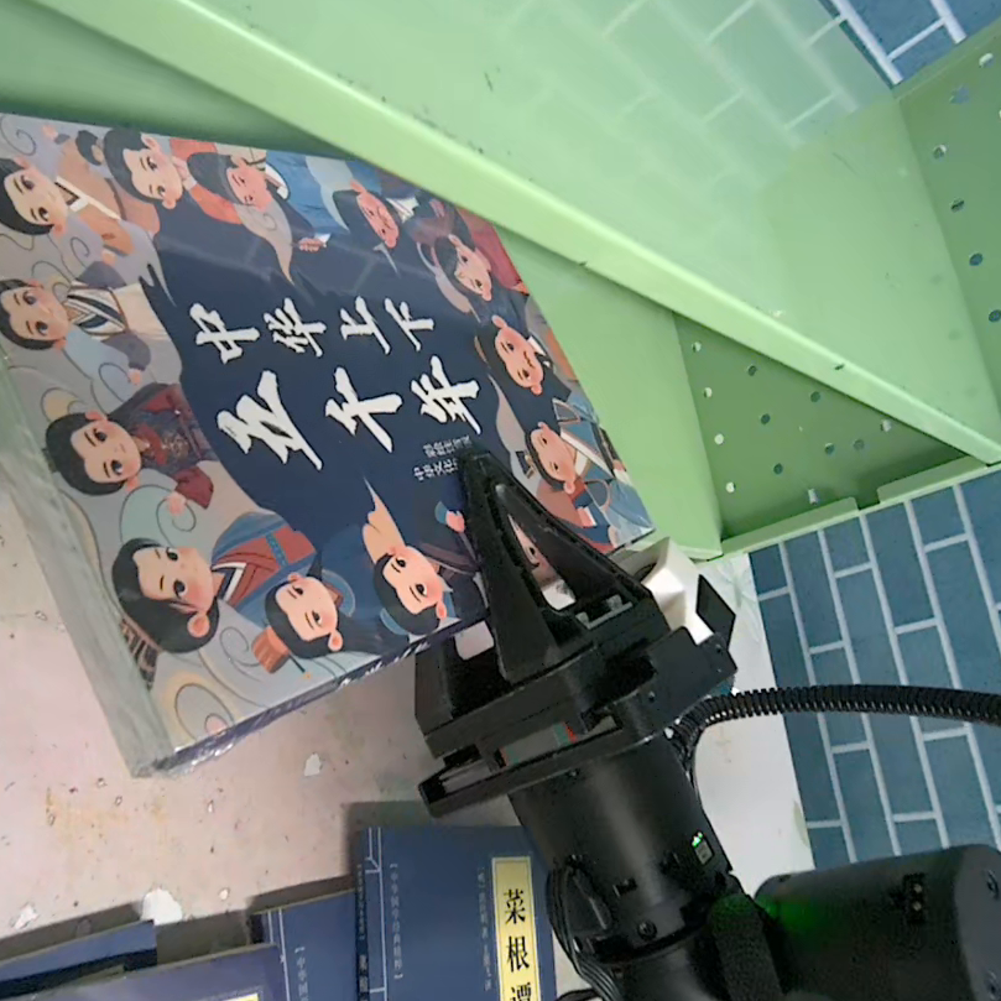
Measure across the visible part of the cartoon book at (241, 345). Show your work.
Real span ~ 16.7 cm
Edges: (134, 130), (397, 657)
Apparent span = sqrt((397 - 134)**2 + (657 - 130)**2) = 589 px
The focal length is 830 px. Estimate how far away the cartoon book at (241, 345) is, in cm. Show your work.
Distance from the camera = focal length * real span / apparent span = 830 * 16.7 / 589 = 23.5 cm
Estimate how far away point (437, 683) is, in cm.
27.1
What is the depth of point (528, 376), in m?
0.34
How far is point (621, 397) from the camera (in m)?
0.47
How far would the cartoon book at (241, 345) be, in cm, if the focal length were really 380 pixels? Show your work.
Distance from the camera = focal length * real span / apparent span = 380 * 16.7 / 589 = 10.8 cm
